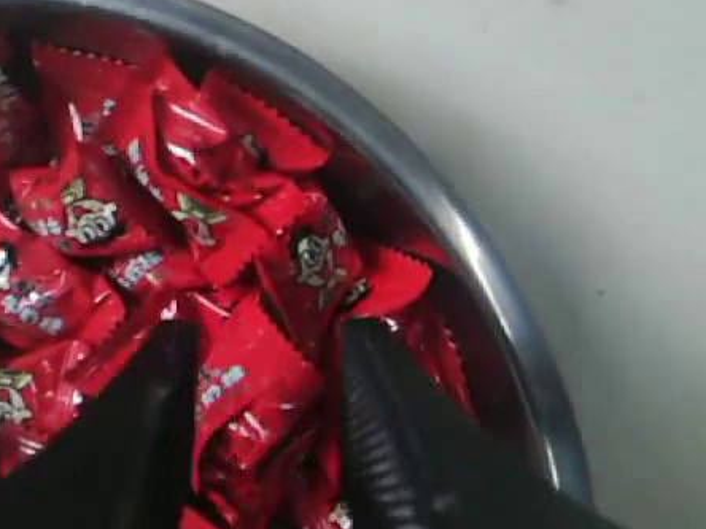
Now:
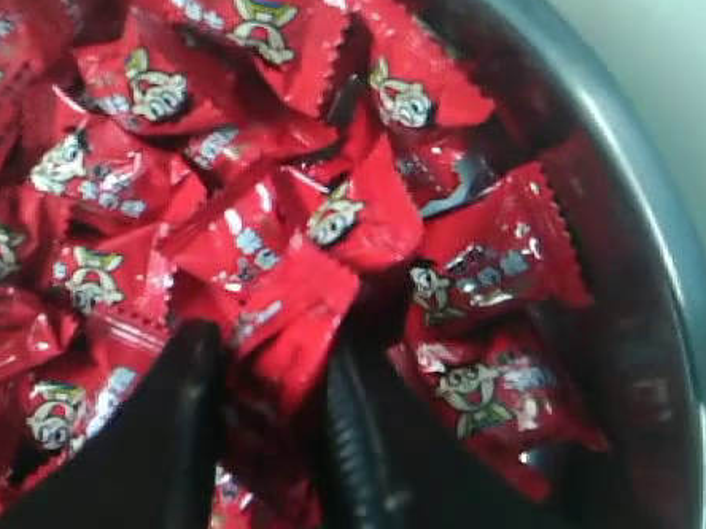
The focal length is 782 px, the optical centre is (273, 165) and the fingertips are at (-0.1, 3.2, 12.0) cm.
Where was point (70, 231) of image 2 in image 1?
out of view
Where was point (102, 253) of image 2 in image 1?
[14, 371]
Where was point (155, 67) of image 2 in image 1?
[91, 195]
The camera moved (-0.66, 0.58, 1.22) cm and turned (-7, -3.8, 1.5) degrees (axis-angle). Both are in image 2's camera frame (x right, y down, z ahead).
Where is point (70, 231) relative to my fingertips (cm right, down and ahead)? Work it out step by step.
Match in image 1: out of view, so can't triangulate
Depth by eye ≈ 16.2 cm
Right of the camera = (x - centre x) · depth / focal length = (70 - 273) · 16.2 / 782 = -4.2 cm
Down from the camera = (y - centre y) · depth / focal length = (231 - 165) · 16.2 / 782 = 1.4 cm
From the fingertips = (right, down, depth) - fingertips = (-4.2, 1.4, 16.2) - (-0.1, 3.2, 12.0) = (-4.1, -1.8, 4.2) cm
Between the fingers? no
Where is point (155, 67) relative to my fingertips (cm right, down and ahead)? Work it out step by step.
Match in image 1: (91, 195)
Lens distortion: small
With the camera's turn undone = (91, 195) rotated by (7, 3.8, -1.5) degrees = (144, 104)
Parallax in y = 104 - 67 = 37 px
Pixels from centre = 104 - 165 = -61 px
Depth = (focal length · move down - pixels from centre · move ahead) / parallax = (782 · 0.58 - (-61) · 1.22) / 37 = (453.56 - (-74.42)) / 37 = 527.98 / 37 = 14.3 cm
Right of the camera = (x - centre x) · depth / focal length = (155 - 273) · 14.3 / 782 = -2.2 cm
Down from the camera = (y - centre y) · depth / focal length = (67 - 165) · 14.3 / 782 = -1.8 cm
From the fingertips = (right, down, depth) - fingertips = (-2.2, -1.8, 14.3) - (-0.1, 3.2, 12.0) = (-2.1, -5.0, 2.3) cm
Between the fingers? no
